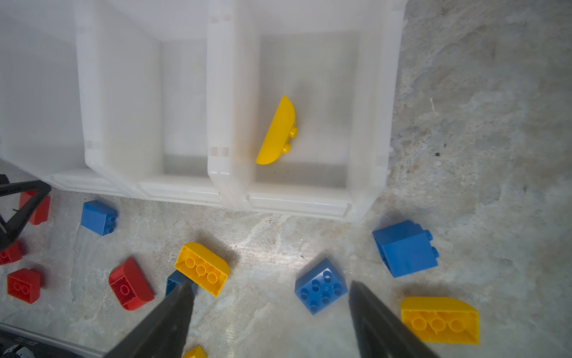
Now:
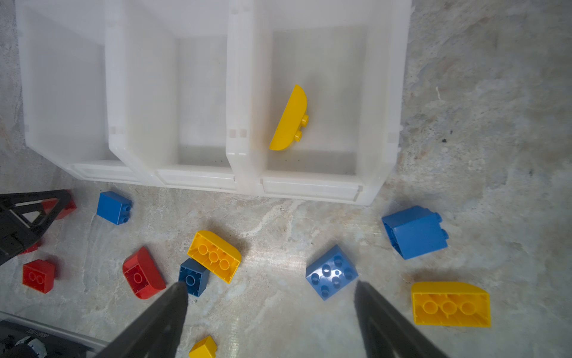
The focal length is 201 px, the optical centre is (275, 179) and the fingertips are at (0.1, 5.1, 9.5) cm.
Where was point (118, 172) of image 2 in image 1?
[100, 184]
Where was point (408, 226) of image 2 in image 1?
[397, 244]
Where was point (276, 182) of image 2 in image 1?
[263, 198]
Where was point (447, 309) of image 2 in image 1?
[436, 326]
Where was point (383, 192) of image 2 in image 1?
[374, 206]
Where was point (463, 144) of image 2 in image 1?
[457, 158]
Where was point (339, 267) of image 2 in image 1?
[328, 283]
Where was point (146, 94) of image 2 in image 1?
[124, 105]
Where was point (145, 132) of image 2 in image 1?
[124, 144]
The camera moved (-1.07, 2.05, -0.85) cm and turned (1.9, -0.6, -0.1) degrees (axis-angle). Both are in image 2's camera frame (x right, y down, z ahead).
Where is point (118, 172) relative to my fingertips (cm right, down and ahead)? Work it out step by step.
Match in image 1: (100, 184)
Lens distortion: small
With the camera's turn undone = (100, 184) rotated by (-1.9, 0.6, 0.1) degrees = (103, 190)
Parallax in y = 190 - 172 = 18 px
Pixels from centre = 190 - 179 = 11 px
Depth = (focal length × move down - pixels from centre × move ahead) / parallax = (201 × 2.05 - 11 × (-0.85)) / 18 = (412.05 - (-9.35)) / 18 = 421.4 / 18 = 23.4 cm
Right of the camera = (x - centre x) × depth / focal length = (118 - 275) × 23.4 / 201 = -18.3 cm
Down from the camera = (y - centre y) × depth / focal length = (172 - 179) × 23.4 / 201 = -0.8 cm
Offset = (right, down, depth) - fingertips = (-18.3, -0.8, 23.4) - (0.1, 5.1, 9.5) = (-18.4, -5.9, 13.9) cm
Between the fingers? no
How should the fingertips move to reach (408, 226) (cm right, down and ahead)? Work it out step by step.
Match in image 1: (397, 244)
Lens distortion: small
With the camera's turn undone = (397, 244) rotated by (-1.9, 0.6, 0.1) degrees = (401, 252)
Parallax in y = 252 - 226 = 26 px
Pixels from centre = 252 - 179 = 73 px
Depth = (focal length × move down - pixels from centre × move ahead) / parallax = (201 × 2.05 - 73 × (-0.85)) / 26 = (412.05 - (-62.05)) / 26 = 474.1 / 26 = 18.2 cm
Right of the camera ≈ 12.1 cm
Down from the camera ≈ 4.1 cm
Offset = (right, down, depth) - fingertips = (12.1, 4.1, 18.2) - (0.1, 5.1, 9.5) = (12.0, -1.0, 8.7) cm
Between the fingers? no
